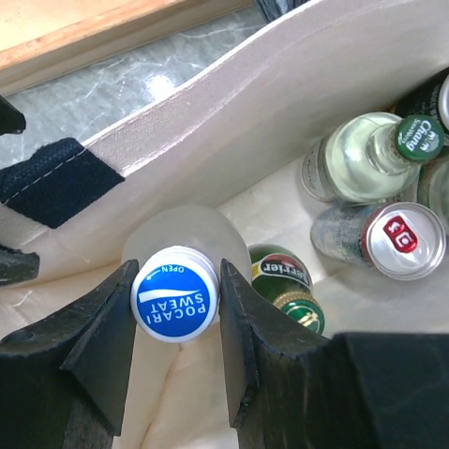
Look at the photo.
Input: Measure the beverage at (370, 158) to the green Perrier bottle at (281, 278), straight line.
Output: 10 cm
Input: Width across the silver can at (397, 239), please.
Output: 4 cm
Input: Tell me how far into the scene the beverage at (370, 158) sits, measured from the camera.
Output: 24 cm
